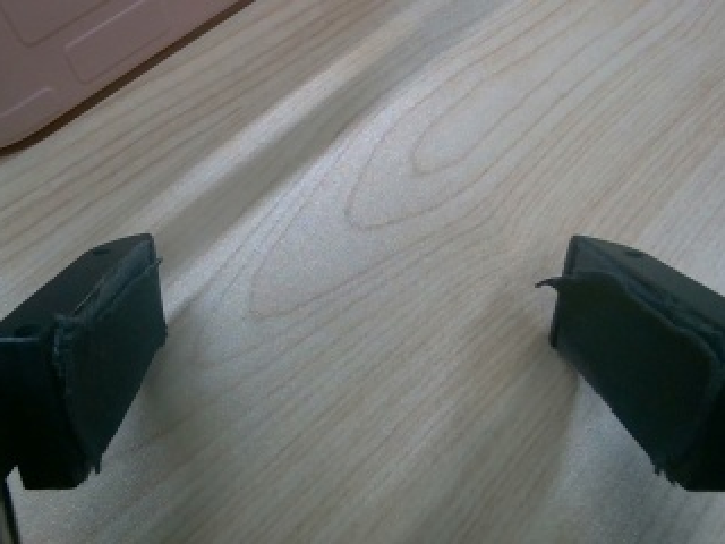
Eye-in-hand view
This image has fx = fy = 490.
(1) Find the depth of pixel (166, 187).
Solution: approximately 0.113m
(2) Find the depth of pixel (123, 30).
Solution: approximately 0.111m
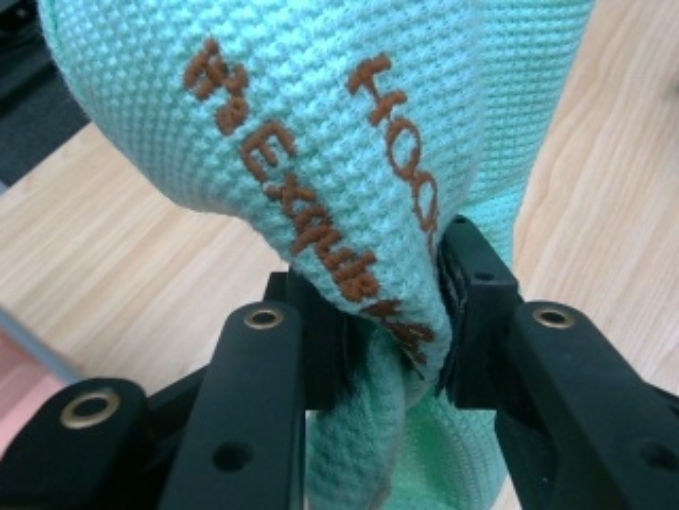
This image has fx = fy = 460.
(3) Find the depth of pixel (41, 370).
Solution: approximately 0.301m
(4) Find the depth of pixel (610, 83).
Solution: approximately 0.363m
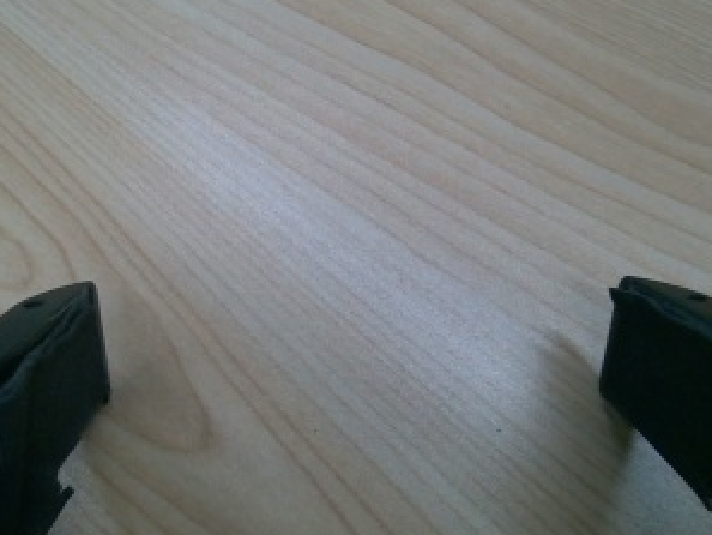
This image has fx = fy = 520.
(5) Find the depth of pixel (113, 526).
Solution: approximately 0.084m
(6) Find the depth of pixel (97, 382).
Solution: approximately 0.080m
